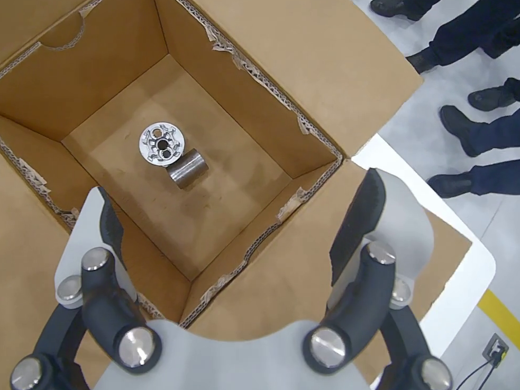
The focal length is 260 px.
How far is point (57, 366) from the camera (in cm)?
6.4
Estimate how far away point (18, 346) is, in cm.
17.2
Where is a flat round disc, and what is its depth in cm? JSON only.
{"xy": [162, 144], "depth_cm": 33.2}
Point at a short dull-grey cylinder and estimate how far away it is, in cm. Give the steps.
Position in the image: (188, 169)
Endpoints: (172, 180), (203, 157)
Span in pixels = √((203 − 172)² + (180 − 157)²) = 39 px
True span ≈ 5.0 cm
Depth = focal length × true span ÷ span in pixels = 260 × 5.0 ÷ 39 = 33.3 cm
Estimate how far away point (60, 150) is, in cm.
34.4
